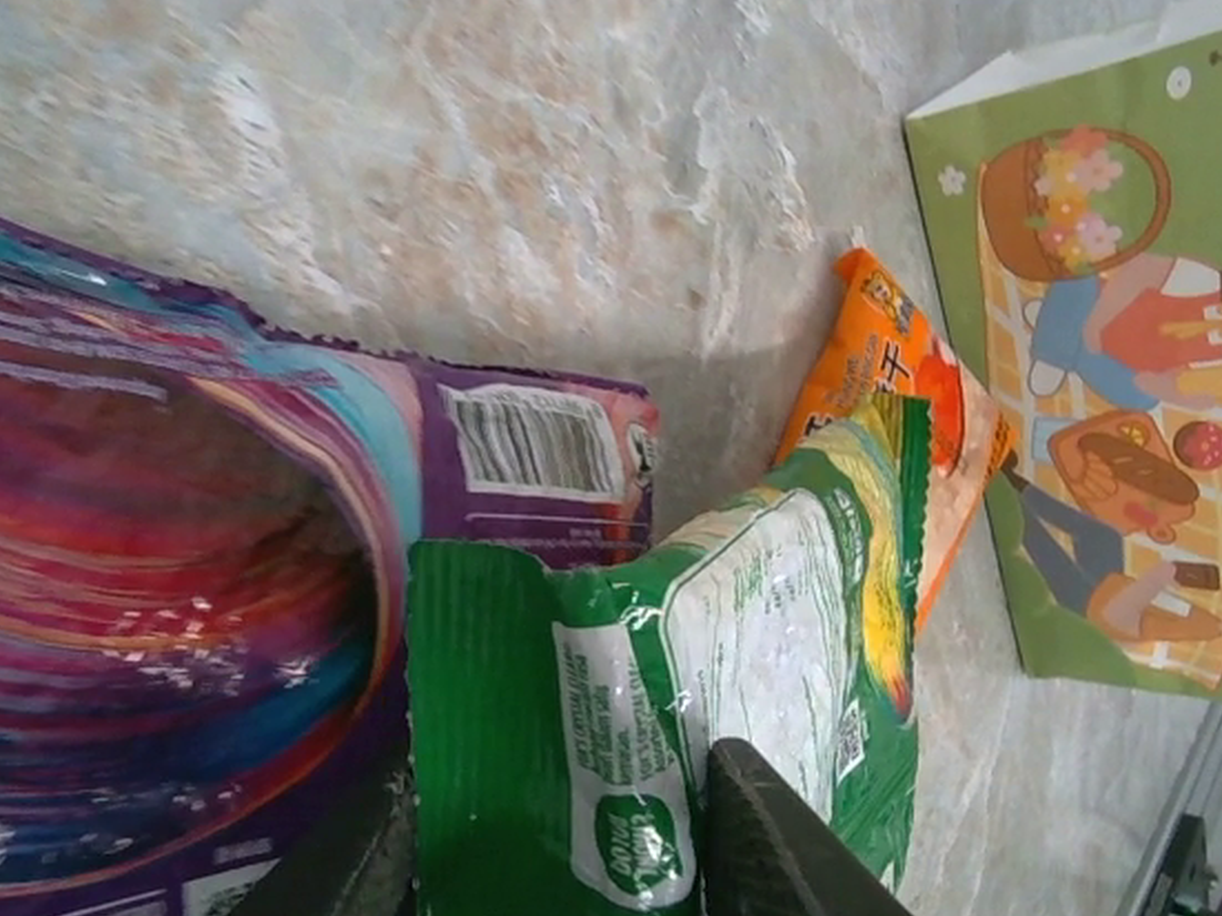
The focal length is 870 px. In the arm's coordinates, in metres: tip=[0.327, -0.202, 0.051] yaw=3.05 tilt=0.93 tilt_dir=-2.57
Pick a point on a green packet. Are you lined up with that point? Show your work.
Green packet: at (575, 693)
Where the gripper would land if lowered straight down: (568, 787)
Gap right in the image ≈ -0.008 m
Gap up in the image ≈ 0.013 m
Image right, in the arm's axes = (cos(yaw), sin(yaw)) = (cos(3.05), sin(3.05)) = (-0.996, 0.091)
Image up, in the arm's axes = (-sin(yaw), cos(yaw)) = (-0.091, -0.996)
Move = gap right × image right + gap up × image up = -0.008 × (-0.996, 0.091) + 0.013 × (-0.091, -0.996) = (0.007, -0.014) m
Goal = tip + move = (0.327, -0.202) + (0.007, -0.014) = (0.334, -0.216) m
Distance to move = √(0.007² + (-0.014)²) = 0.016 m
Lined up (within 0.02 m)? 0.016 < 0.02, so yes
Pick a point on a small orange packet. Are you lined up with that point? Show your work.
Small orange packet: at (886, 349)
Where the gripper would land if lowered straight down: (568, 787)
Gap right in the image ≈ 0.140 m
Gap up in the image ≈ 0.071 m
Image right, in the arm's axes = (cos(yaw), sin(yaw)) = (cos(3.05), sin(3.05)) = (-0.996, 0.091)
Image up, in the arm's axes = (-sin(yaw), cos(yaw)) = (-0.091, -0.996)
Move = gap right × image right + gap up × image up = 0.140 × (-0.996, 0.091) + 0.071 × (-0.091, -0.996) = (-0.146, -0.058) m
Goal = tip + move = (0.327, -0.202) + (-0.146, -0.058) = (0.181, -0.260) m
Distance to move = √((-0.146)² + (-0.058)²) = 0.157 m
Lined up (within 0.02 m)? 0.157 ≥ 0.02, so no
